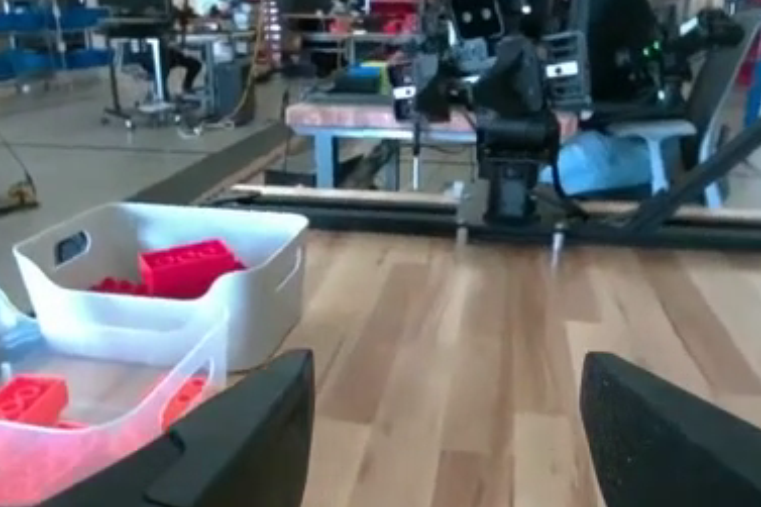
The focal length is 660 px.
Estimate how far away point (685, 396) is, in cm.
8.8
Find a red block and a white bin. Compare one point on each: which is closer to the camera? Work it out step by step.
Red block: pixel (182, 267), depth ≈ 49.0 cm
White bin: pixel (87, 247), depth ≈ 55.1 cm
Depths: 49.0 < 55.1
Closer: red block
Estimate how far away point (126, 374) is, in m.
0.465
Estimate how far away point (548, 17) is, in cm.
57.5
